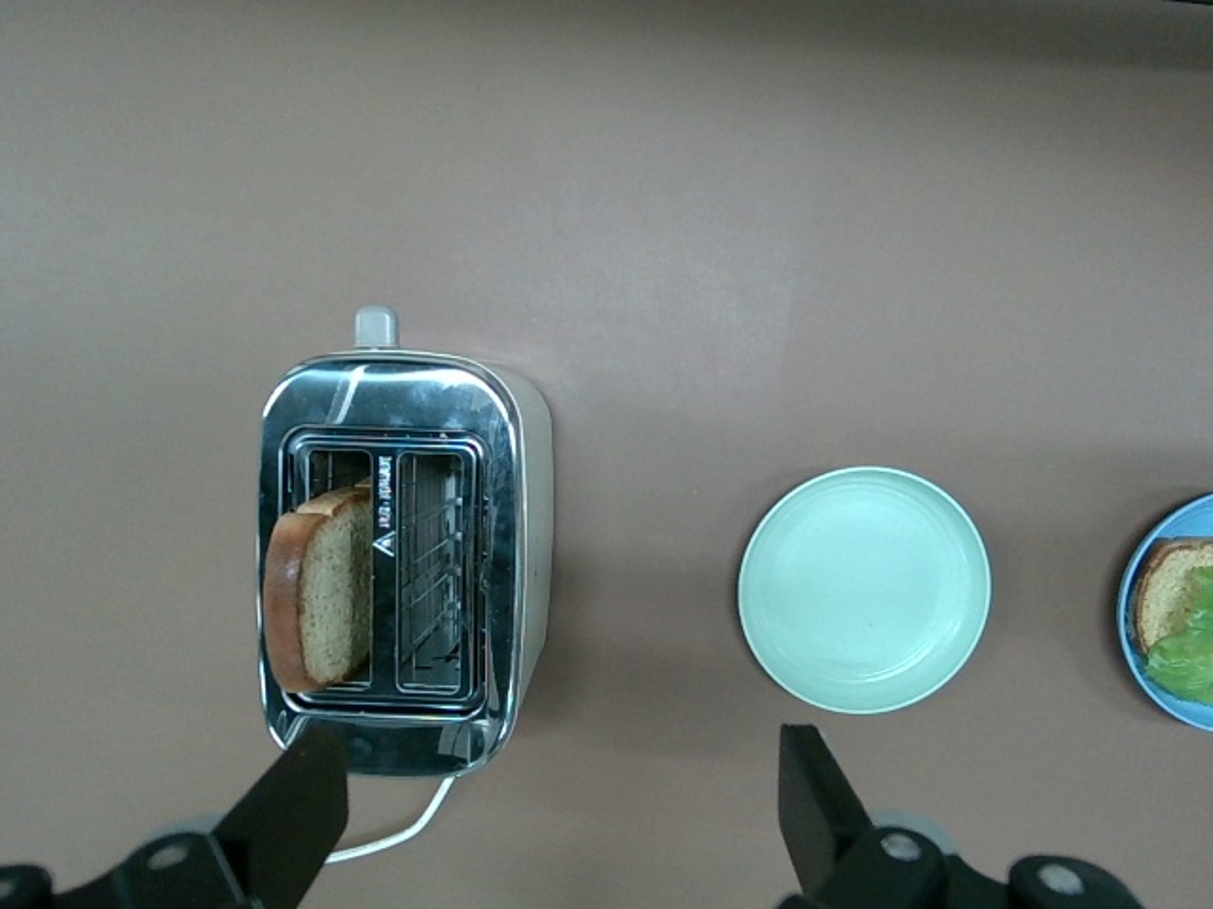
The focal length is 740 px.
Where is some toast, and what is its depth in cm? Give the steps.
Pixel: (317, 553)
Opposite edges: (316, 499), (316, 688)
Apparent size = 688 − 499 = 189 px
Actual size ≈ 10.1 cm
Distance = focal length × actual size / apparent size = 740 × 10.1 / 189 = 39.5 cm
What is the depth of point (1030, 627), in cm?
59.3
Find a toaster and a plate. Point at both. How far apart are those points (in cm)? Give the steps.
Toaster: at (444, 434), depth ≈ 40.5 cm
Plate: at (865, 569), depth ≈ 58.6 cm
Offset in the image plane ≈ 31.1 cm
Depth offset = 58.6 − 40.5 = 18.1 cm
Distance = √(offset in the image plane² + depth offset²) = √(31.1² + 18.1²) = 36.0 cm
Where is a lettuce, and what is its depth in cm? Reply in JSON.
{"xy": [1181, 658], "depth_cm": 57.1}
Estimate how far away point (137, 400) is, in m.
0.593
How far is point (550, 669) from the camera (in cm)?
60.5
